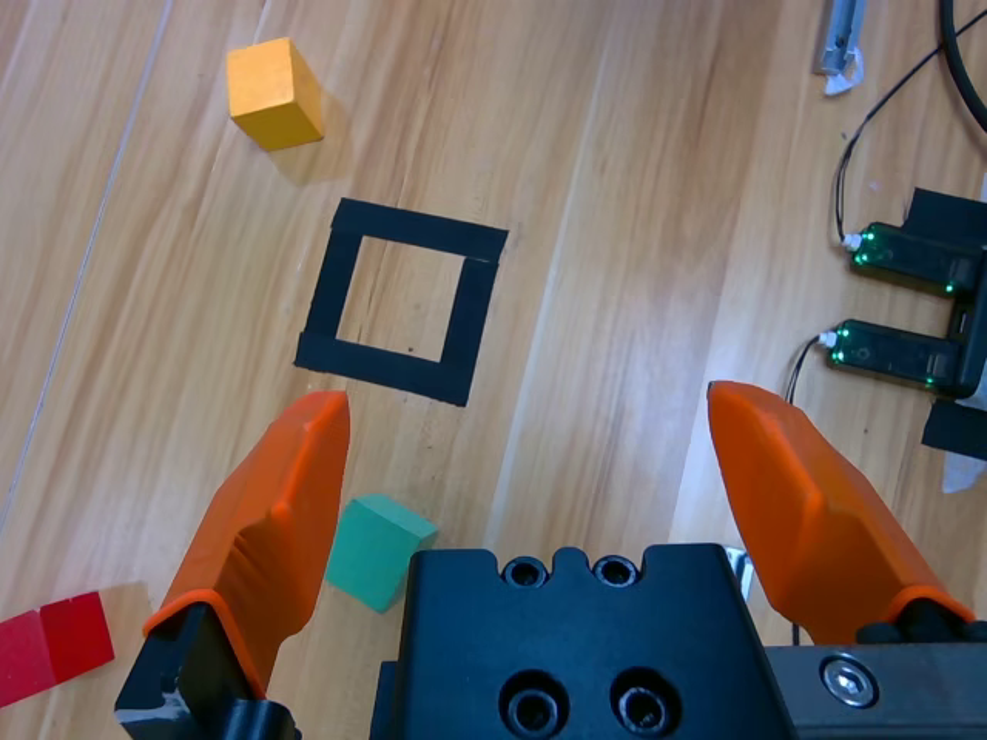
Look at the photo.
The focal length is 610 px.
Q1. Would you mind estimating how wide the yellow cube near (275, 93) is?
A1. 5.2 cm

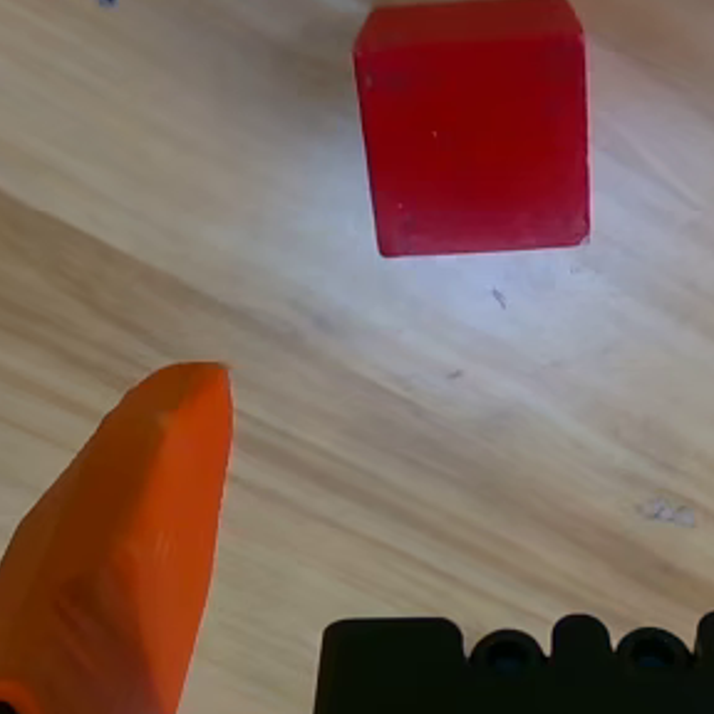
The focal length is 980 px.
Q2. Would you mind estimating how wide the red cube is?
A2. 3.9 cm

